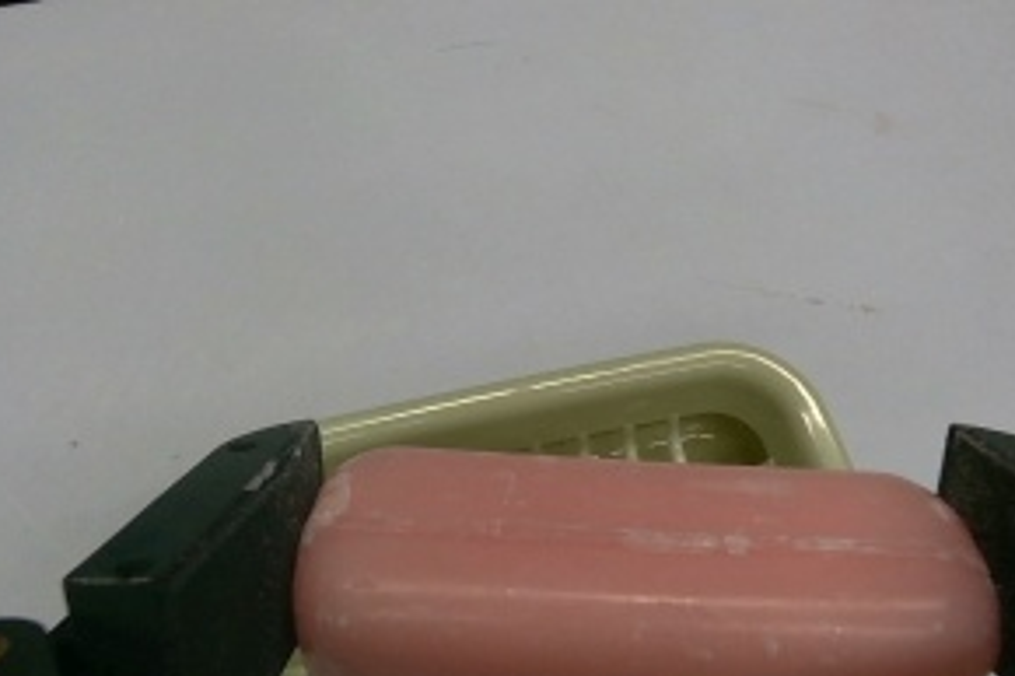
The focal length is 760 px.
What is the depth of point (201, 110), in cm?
22.4
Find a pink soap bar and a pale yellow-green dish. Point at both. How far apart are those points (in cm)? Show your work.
Pink soap bar: pixel (652, 649), depth ≈ 7.2 cm
Pale yellow-green dish: pixel (715, 404), depth ≈ 15.6 cm
Gap in the image plane ≈ 3.5 cm
Depth gap = 15.6 − 7.2 = 8.4 cm
Straight-line distance = √(gap in the image plane² + depth gap²) = √(3.5² + 8.4²) = 9.1 cm
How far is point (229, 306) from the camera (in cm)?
19.3
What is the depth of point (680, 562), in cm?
7.7
